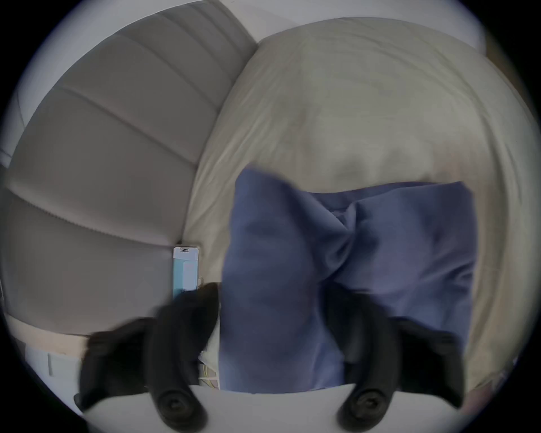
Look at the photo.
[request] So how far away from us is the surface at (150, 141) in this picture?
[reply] 19.5 centimetres.
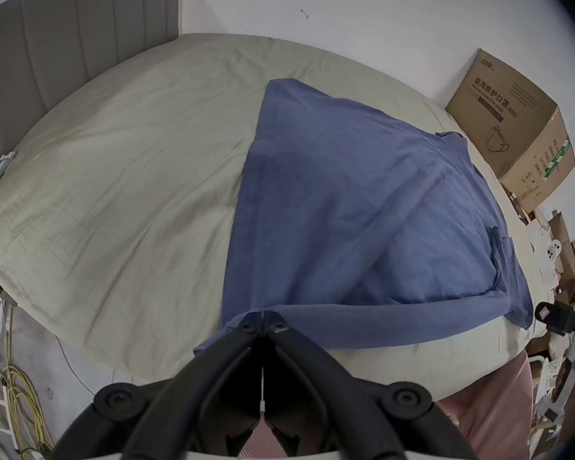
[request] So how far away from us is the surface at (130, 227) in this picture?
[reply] 14.7 centimetres.
